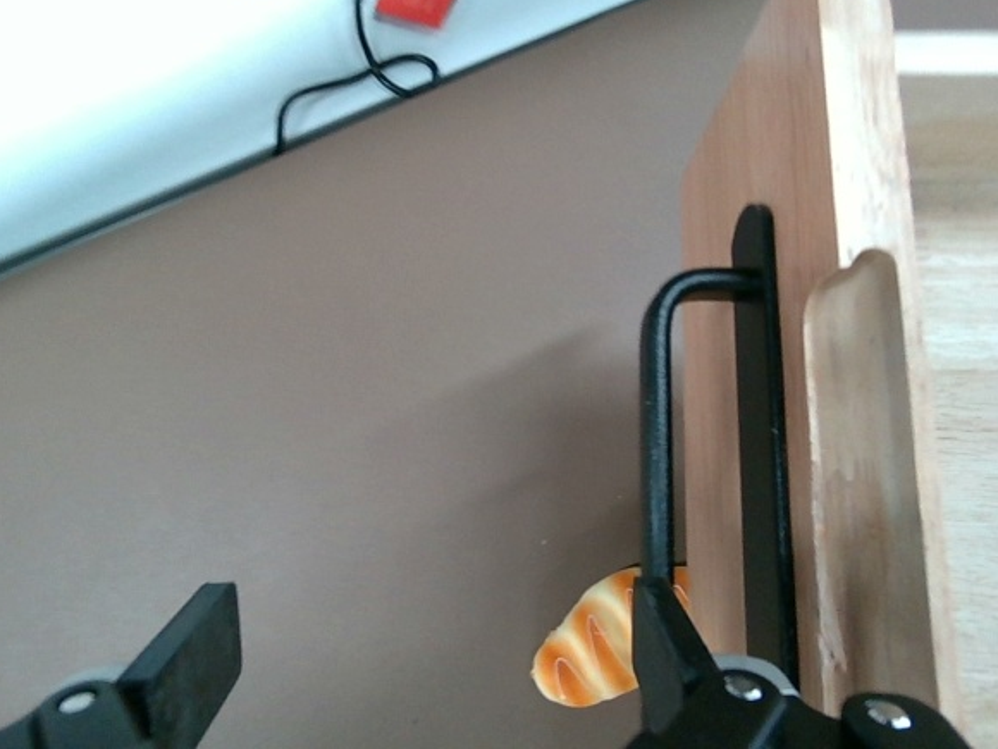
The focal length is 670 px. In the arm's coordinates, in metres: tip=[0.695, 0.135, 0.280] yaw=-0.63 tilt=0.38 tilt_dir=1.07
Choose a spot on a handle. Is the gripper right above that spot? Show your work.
Handle: pixel (659, 439)
Where the gripper would land: (484, 517)
Gap right in the image ~ 0.061 m
Gap up in the image ~ 0.030 m
Image right, in the arm's axes = (cos(yaw), sin(yaw)) = (cos(-0.63), sin(-0.63)) = (0.808, -0.589)
Image up, in the arm's axes = (-sin(yaw), cos(yaw)) = (0.589, 0.808)
Move = gap right * image right + gap up * image up = 0.061 * (0.808, -0.589) + 0.030 * (0.589, 0.808) = (0.067, -0.012) m
New position = tip + move = (0.695, 0.135) + (0.067, -0.012) = (0.762, 0.123) m
Length of the move = sqrt(0.067**2 + (-0.012)**2) = 0.068 m
Lined up (within 0.02 m)? 0.068 >= 0.02, so no
